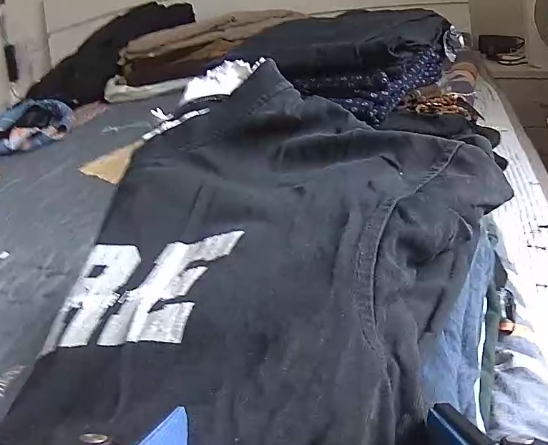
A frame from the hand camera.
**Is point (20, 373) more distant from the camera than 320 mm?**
Yes.

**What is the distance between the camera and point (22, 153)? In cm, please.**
144.0 cm.

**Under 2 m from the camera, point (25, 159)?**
Yes.

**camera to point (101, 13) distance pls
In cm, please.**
211.8 cm.

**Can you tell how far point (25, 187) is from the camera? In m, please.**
1.129 m.

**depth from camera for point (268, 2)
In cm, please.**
201.8 cm.

